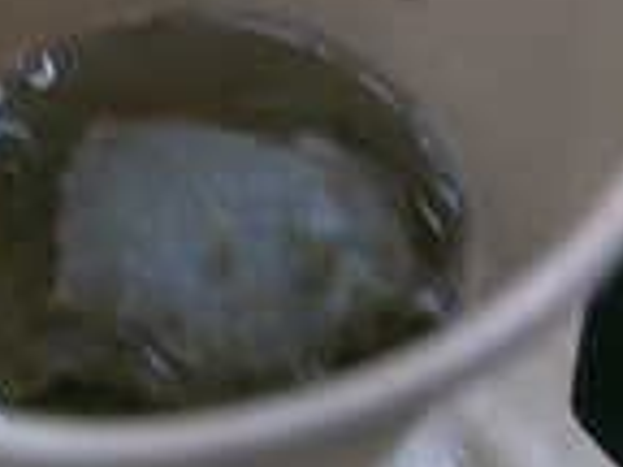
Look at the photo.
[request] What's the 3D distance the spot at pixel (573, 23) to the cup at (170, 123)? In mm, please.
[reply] 44
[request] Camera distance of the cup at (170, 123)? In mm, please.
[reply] 103
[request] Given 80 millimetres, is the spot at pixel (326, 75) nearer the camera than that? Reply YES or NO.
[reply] NO
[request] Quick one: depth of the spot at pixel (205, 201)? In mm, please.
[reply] 98
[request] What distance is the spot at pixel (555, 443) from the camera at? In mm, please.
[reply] 132
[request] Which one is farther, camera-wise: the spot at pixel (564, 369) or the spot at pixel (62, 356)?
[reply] spot at pixel (564, 369)
